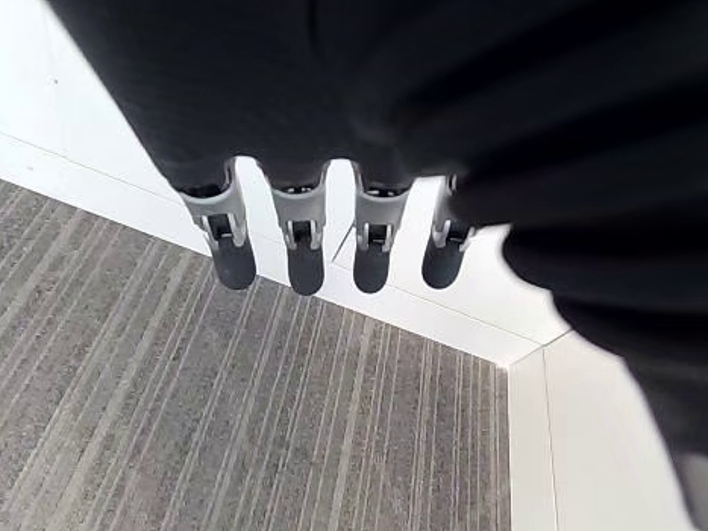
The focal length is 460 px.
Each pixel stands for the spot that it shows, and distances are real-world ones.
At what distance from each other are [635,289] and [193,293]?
0.675 meters

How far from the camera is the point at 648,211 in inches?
2.28

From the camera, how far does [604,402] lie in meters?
0.596

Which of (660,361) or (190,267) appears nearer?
(660,361)

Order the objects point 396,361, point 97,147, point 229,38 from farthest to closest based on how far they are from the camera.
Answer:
point 396,361 > point 97,147 > point 229,38

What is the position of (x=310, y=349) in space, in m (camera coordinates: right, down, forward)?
(-0.067, 0.127, 0.692)

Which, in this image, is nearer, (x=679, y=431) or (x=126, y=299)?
(x=679, y=431)

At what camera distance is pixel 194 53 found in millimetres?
67

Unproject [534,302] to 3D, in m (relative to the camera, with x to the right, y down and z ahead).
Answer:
(0.277, 0.057, 0.701)

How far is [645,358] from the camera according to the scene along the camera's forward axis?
0.226ft

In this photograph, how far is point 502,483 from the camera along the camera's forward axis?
2.235ft

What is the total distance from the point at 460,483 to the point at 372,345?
24.0 cm

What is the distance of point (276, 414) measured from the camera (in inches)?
24.50

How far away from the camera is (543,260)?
7.3 centimetres

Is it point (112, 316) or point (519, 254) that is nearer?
point (519, 254)

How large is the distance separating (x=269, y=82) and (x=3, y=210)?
72.7cm

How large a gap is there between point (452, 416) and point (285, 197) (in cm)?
66.4

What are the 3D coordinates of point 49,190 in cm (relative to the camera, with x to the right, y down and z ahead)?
(-42.5, -10.4, 65.3)

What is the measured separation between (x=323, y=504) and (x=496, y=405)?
333 mm

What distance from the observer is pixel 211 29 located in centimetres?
6.3

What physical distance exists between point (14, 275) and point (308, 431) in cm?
42.9

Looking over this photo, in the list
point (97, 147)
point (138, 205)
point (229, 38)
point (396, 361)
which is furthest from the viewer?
point (396, 361)

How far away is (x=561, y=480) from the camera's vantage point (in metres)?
0.609
